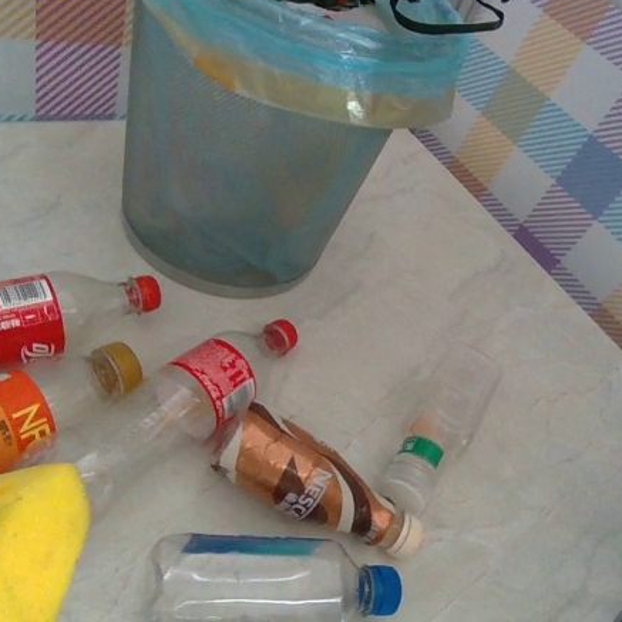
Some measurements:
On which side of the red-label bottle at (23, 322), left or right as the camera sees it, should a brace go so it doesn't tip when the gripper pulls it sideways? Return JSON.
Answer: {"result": "right"}
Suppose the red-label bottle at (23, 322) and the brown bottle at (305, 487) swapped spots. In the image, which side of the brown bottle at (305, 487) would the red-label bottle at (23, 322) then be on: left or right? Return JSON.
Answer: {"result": "right"}
